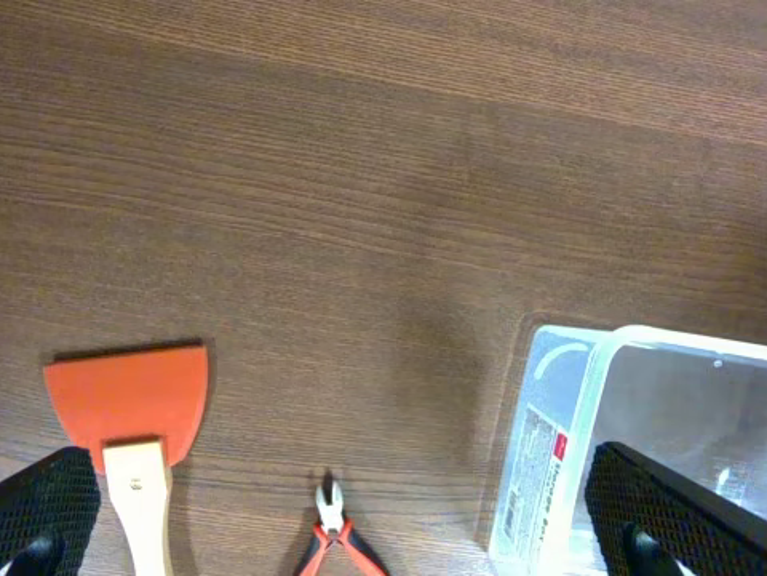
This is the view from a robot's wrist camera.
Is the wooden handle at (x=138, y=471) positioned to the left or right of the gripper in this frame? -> Left.
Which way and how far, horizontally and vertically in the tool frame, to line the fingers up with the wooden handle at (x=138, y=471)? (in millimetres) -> Left 125 millimetres, then down 162 millimetres.
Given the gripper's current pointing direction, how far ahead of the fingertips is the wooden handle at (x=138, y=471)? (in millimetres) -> About 159 millimetres.
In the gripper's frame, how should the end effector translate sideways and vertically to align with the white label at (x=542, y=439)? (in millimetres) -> Right 107 millimetres, then down 126 millimetres.
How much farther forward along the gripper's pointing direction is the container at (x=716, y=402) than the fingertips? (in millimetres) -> About 206 millimetres.
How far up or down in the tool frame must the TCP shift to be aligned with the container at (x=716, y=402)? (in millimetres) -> Down 147 millimetres.
